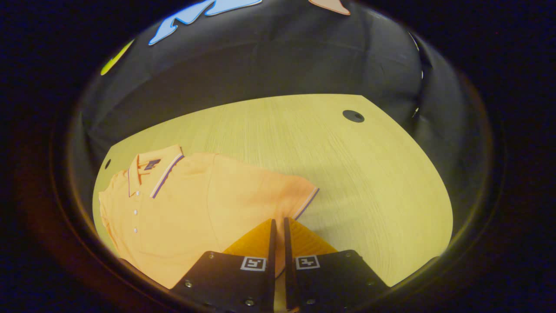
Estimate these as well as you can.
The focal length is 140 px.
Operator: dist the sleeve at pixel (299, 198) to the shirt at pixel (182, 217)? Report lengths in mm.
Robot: 163 millimeters
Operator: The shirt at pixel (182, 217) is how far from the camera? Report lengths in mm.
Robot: 143 millimeters
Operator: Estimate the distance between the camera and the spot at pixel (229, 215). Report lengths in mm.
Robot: 148 millimeters
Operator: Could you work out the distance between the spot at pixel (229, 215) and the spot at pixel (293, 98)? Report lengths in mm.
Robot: 327 millimeters
